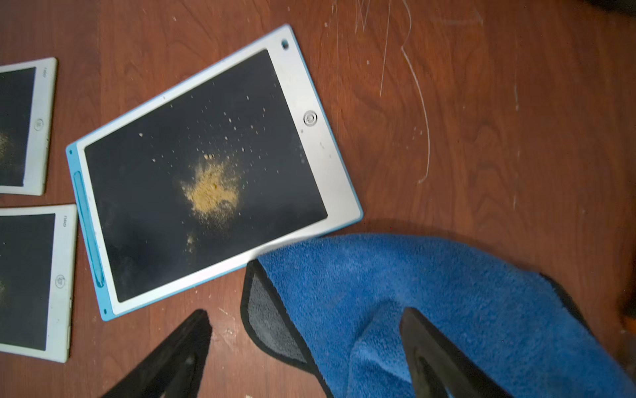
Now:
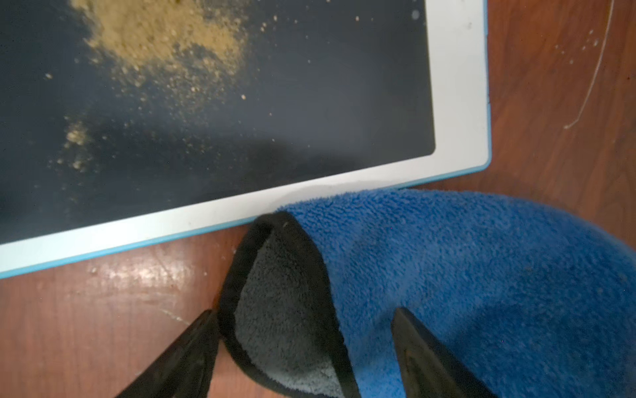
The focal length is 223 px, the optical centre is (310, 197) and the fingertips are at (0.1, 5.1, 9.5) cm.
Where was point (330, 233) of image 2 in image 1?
[274, 265]
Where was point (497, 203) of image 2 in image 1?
[356, 238]
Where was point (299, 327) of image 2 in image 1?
[275, 316]
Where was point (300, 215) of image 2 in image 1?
[263, 259]
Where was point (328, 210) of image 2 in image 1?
[273, 255]
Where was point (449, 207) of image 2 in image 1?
[330, 245]
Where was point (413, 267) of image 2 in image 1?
[323, 278]
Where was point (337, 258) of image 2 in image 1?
[280, 278]
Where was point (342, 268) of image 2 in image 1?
[284, 283]
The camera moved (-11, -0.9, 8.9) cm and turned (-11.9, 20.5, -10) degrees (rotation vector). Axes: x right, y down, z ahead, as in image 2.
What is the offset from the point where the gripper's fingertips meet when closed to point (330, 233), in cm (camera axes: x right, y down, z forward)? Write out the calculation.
Match in image 1: (274, 265)
Lens distortion: small
Without the rotation = (274, 265) rotated by (11.9, -20.5, 10) degrees = (178, 207)
Parallax in x = 178 − 330 = -152 px
Pixels from centre = 178 − 310 = -132 px
Depth = (focal length × move right − pixels from centre × move ahead) / parallax = (223 × (-11) − (-132) × 8.9) / (-152) = (-2453 − (-1174.8)) / (-152) = -1278.2 / (-152) = 8.4 cm
Right of the camera = (x − centre x) × depth / focal length = (330 − 310) × 8.4 / 223 = 0.8 cm
Down from the camera = (y − centre y) × depth / focal length = (233 − 197) × 8.4 / 223 = 1.4 cm
Offset = (right, down, depth) − fingertips = (0.8, 1.4, 8.4) − (0.1, 5.1, 9.5) = (0.7, -3.7, -1.1) cm
Is that point where the fingertips would close? no
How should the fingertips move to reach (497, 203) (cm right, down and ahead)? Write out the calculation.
Match in image 1: (356, 238)
Lens distortion: small
Without the rotation = (356, 238) rotated by (11.9, -20.5, 10) degrees = (272, 191)
Parallax in x = 272 − 497 = -225 px
Pixels from centre = 272 − 310 = -38 px
Depth = (focal length × move right − pixels from centre × move ahead) / parallax = (223 × (-11) − (-38) × 8.9) / (-225) = (-2453 − (-338.2)) / (-225) = -2114.8 / (-225) = 9.4 cm
Right of the camera = (x − centre x) × depth / focal length = (497 − 310) × 9.4 / 223 = 7.9 cm
Down from the camera = (y − centre y) × depth / focal length = (203 − 197) × 9.4 / 223 = 0.3 cm
Offset = (right, down, depth) − fingertips = (7.9, 0.3, 9.4) − (0.1, 5.1, 9.5) = (7.8, -4.8, -0.1) cm
Is that point where the fingertips would close? no
